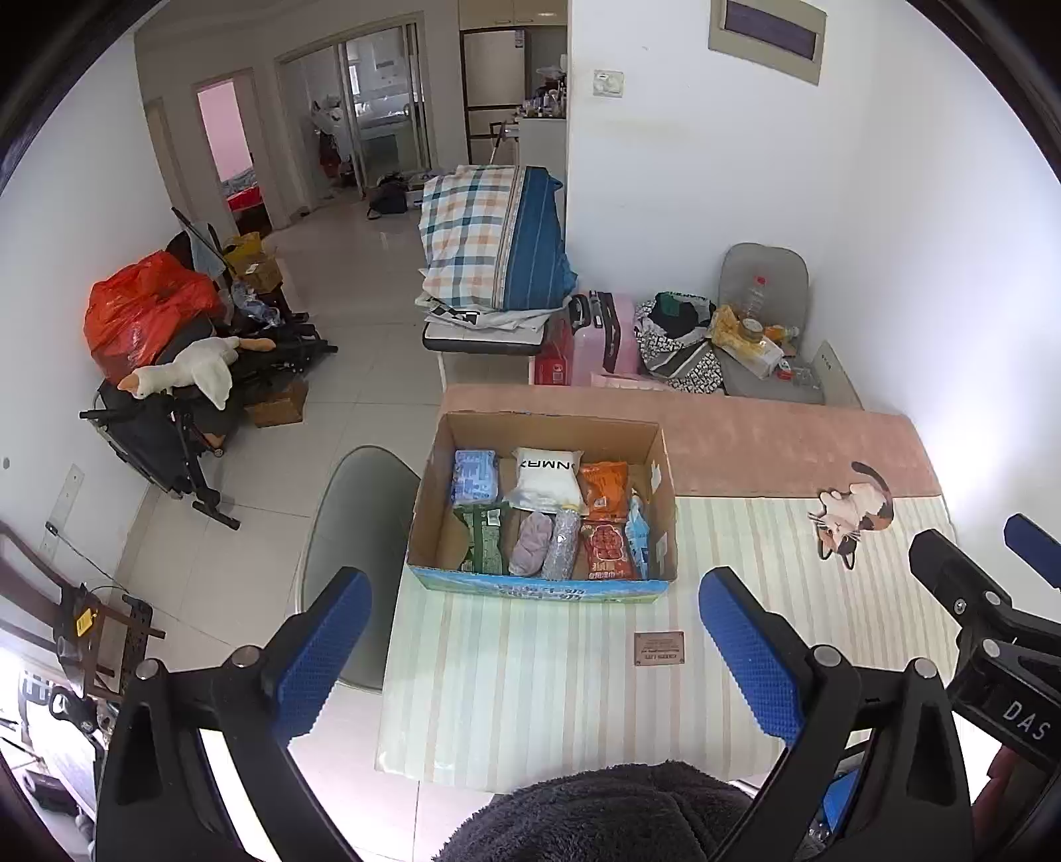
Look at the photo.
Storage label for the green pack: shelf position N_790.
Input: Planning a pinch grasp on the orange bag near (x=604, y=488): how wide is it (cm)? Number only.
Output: 6.7
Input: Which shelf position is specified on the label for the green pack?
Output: The label specifies shelf position N_790.
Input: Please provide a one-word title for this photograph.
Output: Indoors
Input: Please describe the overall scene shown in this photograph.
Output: The photograph shows a room with white walls and a pale tiled floor, viewed from above a table with a striped covering. An open cardboard box holding several packaged items rests on the table, and black gripper jaws with blue pads are visible at the lower edges. Chairs, bags, folded fabric and other household belongings are arranged around the room, with doorways in the background.
